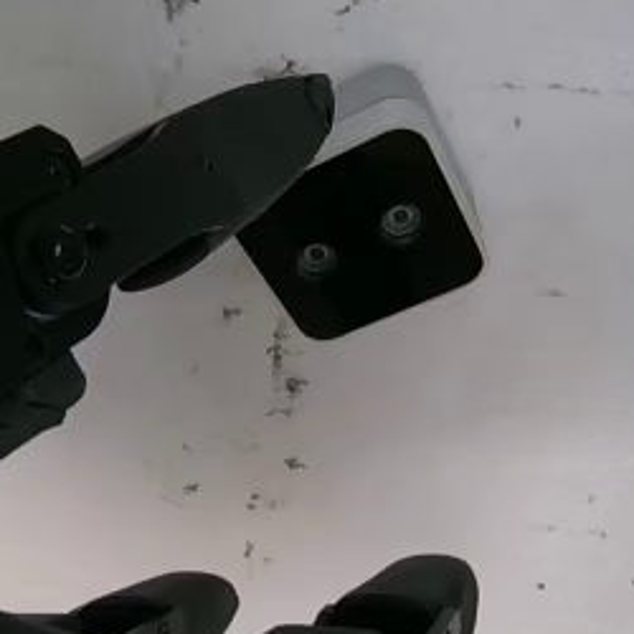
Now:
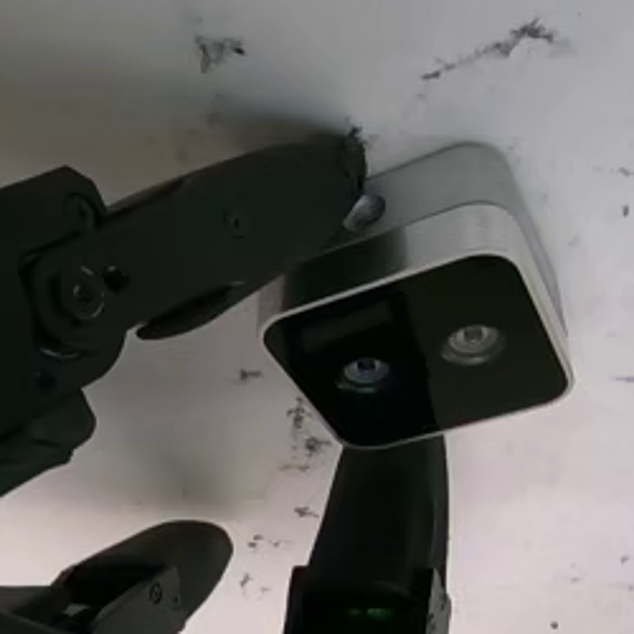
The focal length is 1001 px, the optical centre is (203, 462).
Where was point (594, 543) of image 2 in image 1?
[559, 483]
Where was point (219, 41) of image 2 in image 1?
out of view
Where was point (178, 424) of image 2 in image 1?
[174, 373]
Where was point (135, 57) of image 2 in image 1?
[116, 12]
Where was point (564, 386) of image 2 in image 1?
[481, 261]
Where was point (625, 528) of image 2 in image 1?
[583, 462]
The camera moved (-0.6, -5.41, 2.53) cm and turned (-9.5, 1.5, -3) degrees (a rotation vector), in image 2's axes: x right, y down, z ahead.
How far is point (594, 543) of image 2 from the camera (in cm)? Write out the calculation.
Same point in image 1: (559, 483)
Lens distortion: small
Without the rotation = (559, 483) rotated by (9.5, -1.5, 3) degrees = (535, 335)
Shift in y = 335 - 543 = -208 px
Pixels from centre = 335 - 462 = -127 px
Depth = (focal length · move down - pixels from centre · move ahead) / shift = (1001 · (-5.41) - (-127) · 2.53) / (-208) = (-5415.41 - (-321.31)) / (-208) = -5094.1 / (-208) = 24.5 cm
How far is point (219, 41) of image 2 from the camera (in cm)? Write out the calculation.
Same point in image 1: out of view, so can't triangulate
Depth by eye ≈ 13.4 cm
